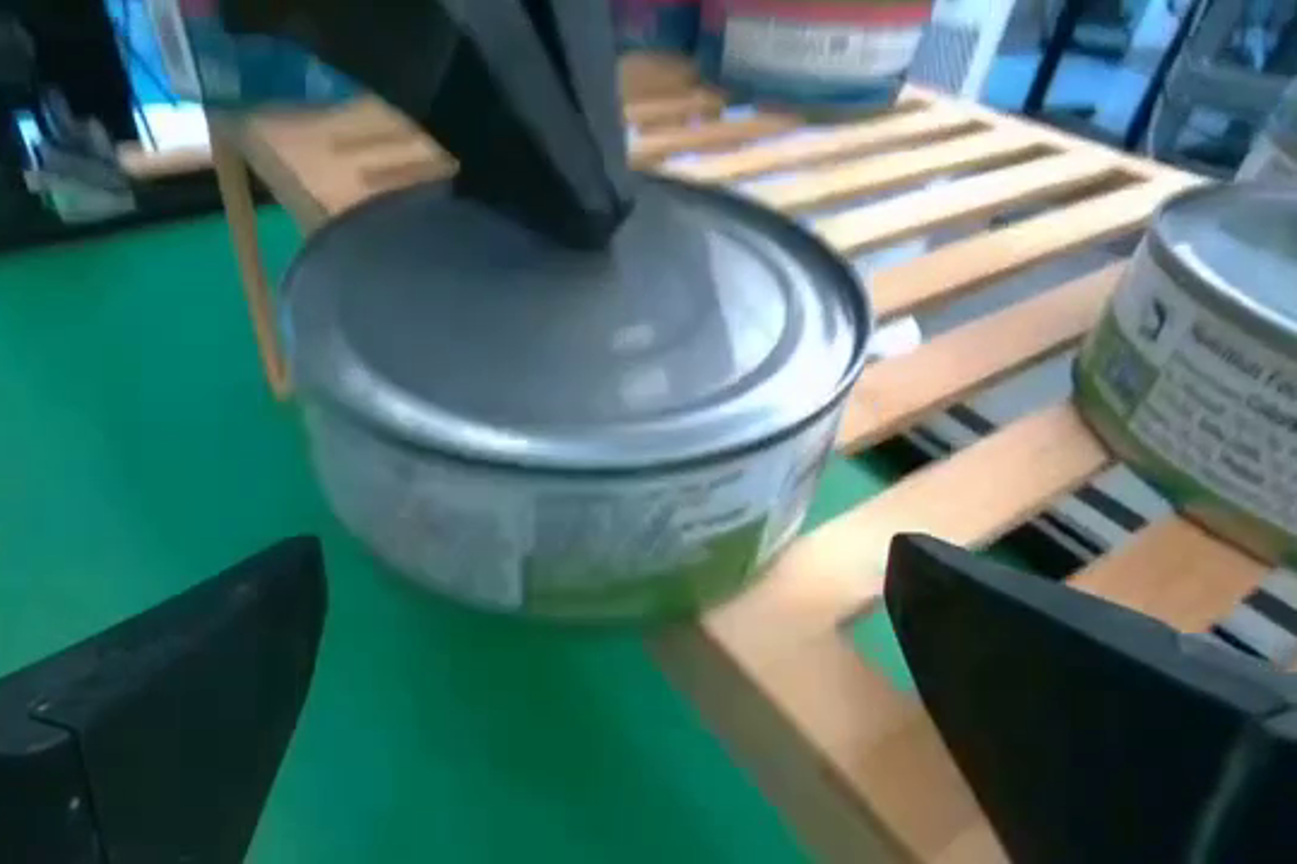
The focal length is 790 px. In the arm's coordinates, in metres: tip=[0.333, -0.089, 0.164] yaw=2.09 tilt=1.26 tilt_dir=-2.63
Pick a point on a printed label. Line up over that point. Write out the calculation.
Printed label: pixel (1197, 386)
Spot straight below the gripper: (612, 567)
Error right in the image ≈ 0.097 m
Error up in the image ≈ 0.030 m
Image right, in the arm's axes = (cos(yaw), sin(yaw)) = (cos(2.09), sin(2.09)) = (-0.496, 0.868)
Image up, in the arm's axes = (-sin(yaw), cos(yaw)) = (-0.868, -0.496)
Move = error right × image right + error up × image up = 0.097 × (-0.496, 0.868) + 0.030 × (-0.868, -0.496) = (-0.074, 0.069) m
Target = tip + move = (0.333, -0.089) + (-0.074, 0.069) = (0.259, -0.020) m
Length of the move = √((-0.074)² + 0.069²) = 0.101 m
Lined up before moving (within 0.02 m)? 0.101 ≥ 0.02, so no
